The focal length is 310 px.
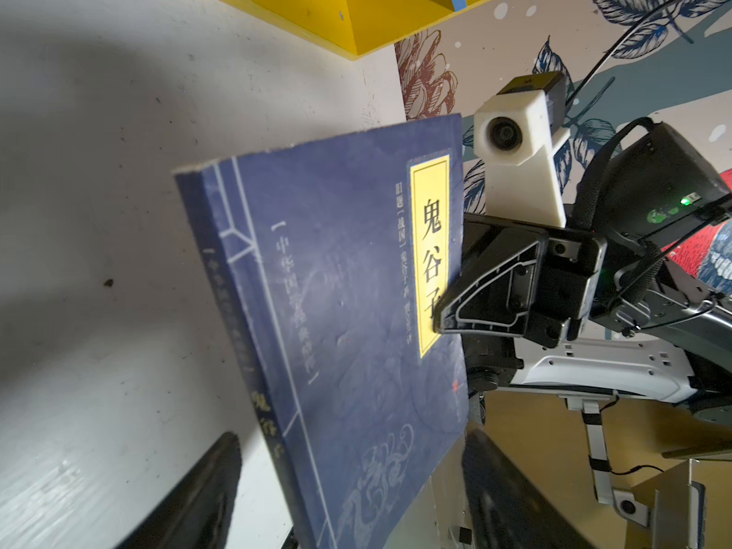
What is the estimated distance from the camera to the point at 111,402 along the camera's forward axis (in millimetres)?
128

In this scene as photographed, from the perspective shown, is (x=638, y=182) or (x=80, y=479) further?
(x=638, y=182)

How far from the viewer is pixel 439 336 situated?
17.6cm

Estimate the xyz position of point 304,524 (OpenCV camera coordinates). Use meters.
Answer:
(-0.022, 0.082, 0.109)

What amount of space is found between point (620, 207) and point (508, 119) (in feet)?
0.385

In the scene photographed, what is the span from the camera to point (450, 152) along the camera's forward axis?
0.476 feet

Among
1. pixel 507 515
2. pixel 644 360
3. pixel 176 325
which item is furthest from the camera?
pixel 644 360

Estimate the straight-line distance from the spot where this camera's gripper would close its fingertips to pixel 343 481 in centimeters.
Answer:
3.8

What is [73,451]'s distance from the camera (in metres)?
0.115

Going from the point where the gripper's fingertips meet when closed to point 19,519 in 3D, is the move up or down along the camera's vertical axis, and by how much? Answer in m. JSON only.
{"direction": "down", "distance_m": 0.029}

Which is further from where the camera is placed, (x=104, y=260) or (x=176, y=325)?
(x=176, y=325)

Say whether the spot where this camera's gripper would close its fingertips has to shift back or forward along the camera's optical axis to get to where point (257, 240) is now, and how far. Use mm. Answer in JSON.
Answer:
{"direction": "back", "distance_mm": 20}

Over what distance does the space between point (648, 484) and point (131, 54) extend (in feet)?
3.367

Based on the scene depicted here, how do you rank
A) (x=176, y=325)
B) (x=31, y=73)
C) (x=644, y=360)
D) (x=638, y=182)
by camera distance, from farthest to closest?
1. (x=644, y=360)
2. (x=638, y=182)
3. (x=176, y=325)
4. (x=31, y=73)

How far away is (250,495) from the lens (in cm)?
19.3

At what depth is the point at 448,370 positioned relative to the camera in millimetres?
187

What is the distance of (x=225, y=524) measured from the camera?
84 mm

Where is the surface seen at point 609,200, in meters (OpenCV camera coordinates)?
(0.174, -0.050, 0.229)

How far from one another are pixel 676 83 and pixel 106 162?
2.551 feet

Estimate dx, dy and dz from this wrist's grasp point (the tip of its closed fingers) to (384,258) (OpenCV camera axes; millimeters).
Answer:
(12, -55, 28)

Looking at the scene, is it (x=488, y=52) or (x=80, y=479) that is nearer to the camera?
(x=80, y=479)

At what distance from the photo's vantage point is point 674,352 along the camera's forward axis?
0.405 m

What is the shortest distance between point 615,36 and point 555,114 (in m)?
0.559

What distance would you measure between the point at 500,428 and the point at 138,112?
3.341 feet

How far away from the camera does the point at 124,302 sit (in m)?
0.135

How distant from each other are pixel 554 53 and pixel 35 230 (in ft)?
2.448

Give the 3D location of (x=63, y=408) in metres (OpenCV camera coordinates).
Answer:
(-0.116, 0.048, 0.113)
